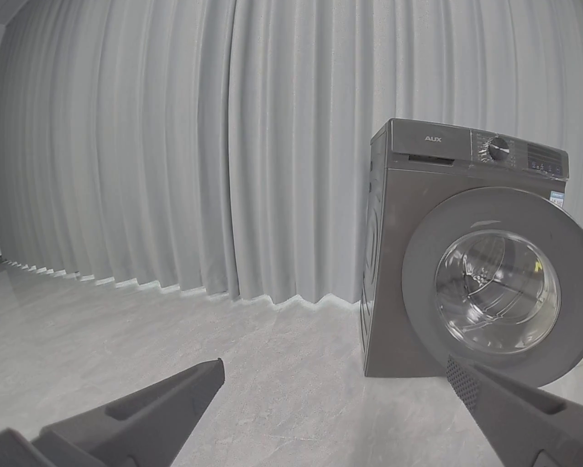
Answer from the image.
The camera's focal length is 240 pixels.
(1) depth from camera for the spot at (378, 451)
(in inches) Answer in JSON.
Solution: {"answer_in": 18.6}
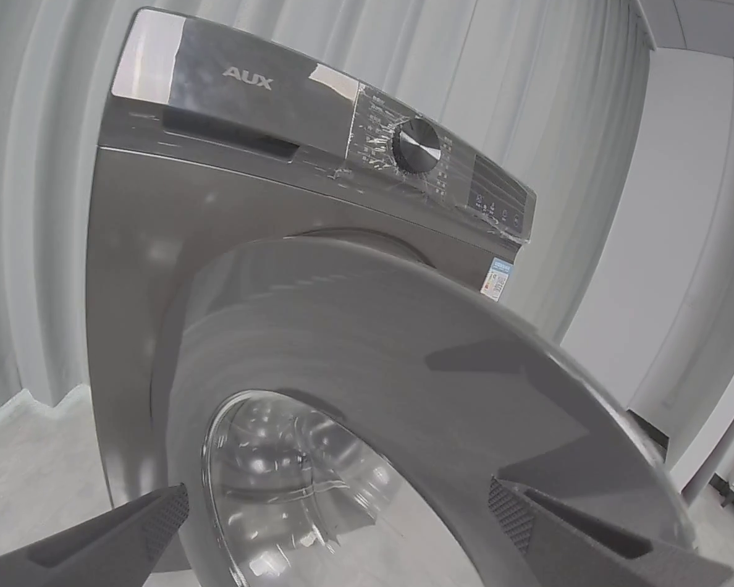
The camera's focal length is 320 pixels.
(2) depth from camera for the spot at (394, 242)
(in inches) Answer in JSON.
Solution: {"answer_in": 15.3}
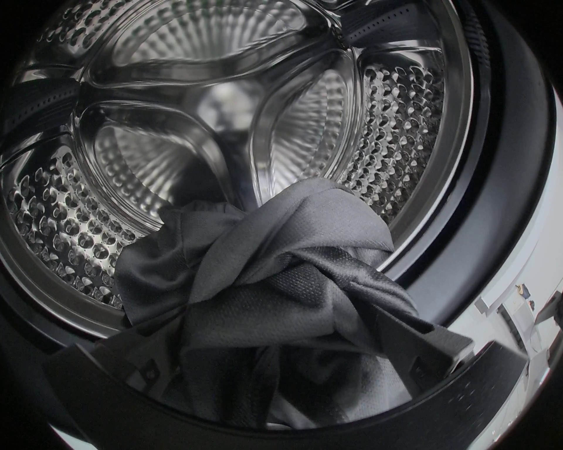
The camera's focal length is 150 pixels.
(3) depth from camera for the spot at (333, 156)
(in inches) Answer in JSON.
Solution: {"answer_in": 11.5}
